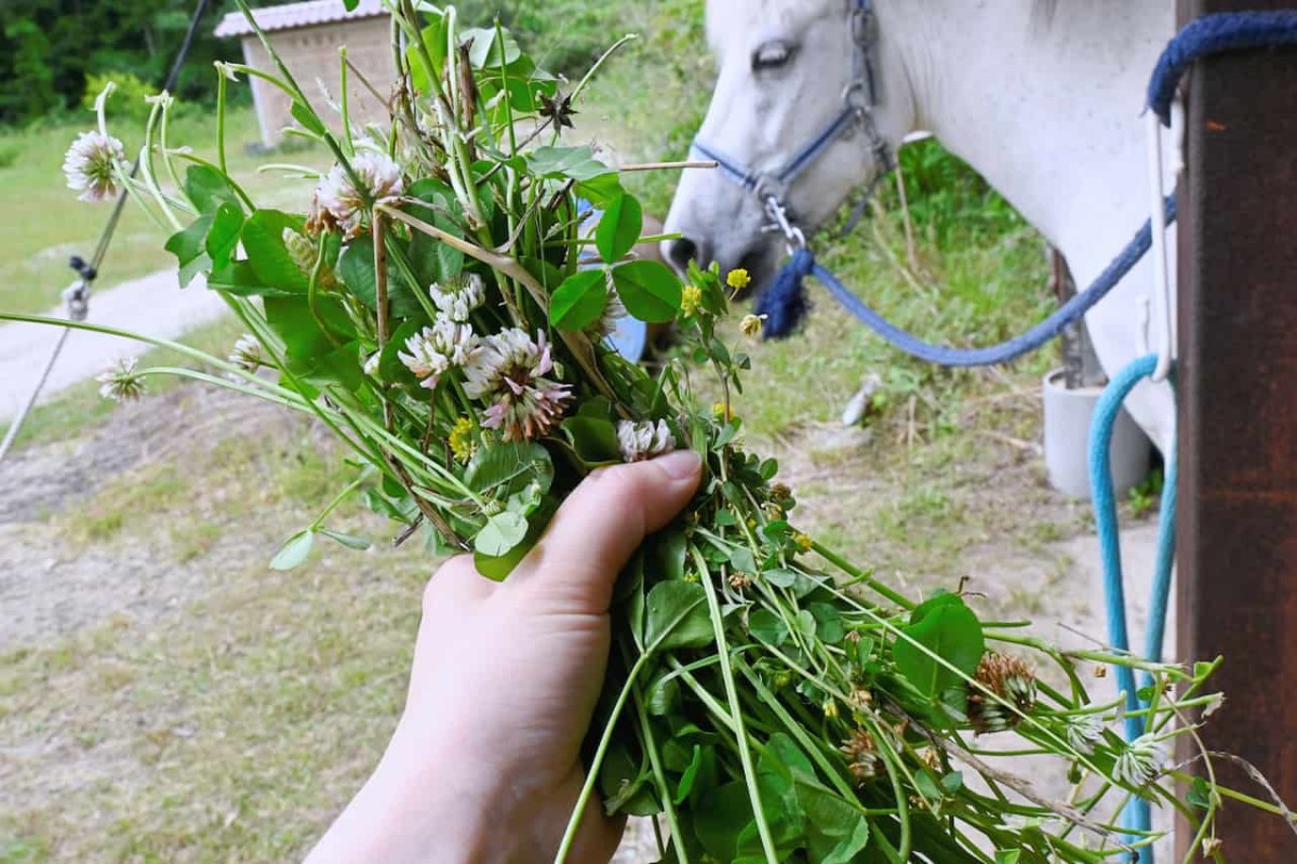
Q1. Estimate the true distance between the white clover flower at pixel 515,384 and the spot at pixel 1271,670. A rough figure will do.
A1. As the crow flies, the white clover flower at pixel 515,384 to the spot at pixel 1271,670 is 218mm.

Q2. Straight-line distance, the spot at pixel 570,305 to the spot at pixel 559,734? A rough figure will do.
A2. The 3D distance between the spot at pixel 570,305 and the spot at pixel 559,734 comes to 99mm.

Q3. How far off is the spot at pixel 410,324 from whoever took this picture? A rough figure will do.
A3. By my estimate, the spot at pixel 410,324 is 324mm from the camera.

Q4. Find the difference in distance from the camera, the spot at pixel 1271,670 versus the white clover flower at pixel 515,384. A rough figure will do.
A4. How much farther the spot at pixel 1271,670 is than the white clover flower at pixel 515,384 from the camera: 63mm.

Q5. What depth would a depth sensor at the camera report for the spot at pixel 559,734? A rough figure will do.
A5. From where the picture was taken, the spot at pixel 559,734 is about 335mm away.

